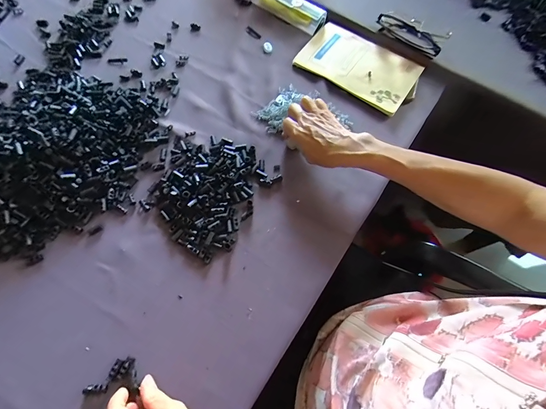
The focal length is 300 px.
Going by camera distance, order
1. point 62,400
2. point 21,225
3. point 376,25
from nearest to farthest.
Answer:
point 62,400
point 21,225
point 376,25

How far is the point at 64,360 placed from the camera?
0.348m

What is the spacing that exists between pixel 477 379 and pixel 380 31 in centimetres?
59.6

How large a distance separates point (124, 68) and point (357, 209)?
47.5cm

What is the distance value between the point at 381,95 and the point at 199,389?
52.7cm

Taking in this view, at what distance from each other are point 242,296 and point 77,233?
0.239 m

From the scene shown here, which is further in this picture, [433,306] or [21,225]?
[21,225]

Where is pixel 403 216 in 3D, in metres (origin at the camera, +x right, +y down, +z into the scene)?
(0.427, 0.040, 0.969)

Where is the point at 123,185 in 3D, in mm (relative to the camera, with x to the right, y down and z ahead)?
(-218, -27, 431)

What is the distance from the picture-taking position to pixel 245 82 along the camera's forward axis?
0.536 meters

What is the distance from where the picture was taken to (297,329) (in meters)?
0.375

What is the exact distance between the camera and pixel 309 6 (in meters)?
0.568

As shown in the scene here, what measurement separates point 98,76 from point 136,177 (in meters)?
0.221

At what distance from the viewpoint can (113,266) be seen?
390mm

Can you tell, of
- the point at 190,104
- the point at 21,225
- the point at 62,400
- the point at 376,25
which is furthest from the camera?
the point at 376,25

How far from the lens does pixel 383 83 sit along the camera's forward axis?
532mm

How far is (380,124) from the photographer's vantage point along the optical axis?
1.742 ft

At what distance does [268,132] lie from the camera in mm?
488

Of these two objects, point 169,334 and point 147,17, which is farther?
point 147,17

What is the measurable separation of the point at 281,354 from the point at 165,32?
597 millimetres

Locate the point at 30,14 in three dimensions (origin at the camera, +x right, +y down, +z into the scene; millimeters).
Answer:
(-469, -369, 574)

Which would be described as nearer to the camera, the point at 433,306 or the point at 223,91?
the point at 433,306

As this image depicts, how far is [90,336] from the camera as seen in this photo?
0.358m
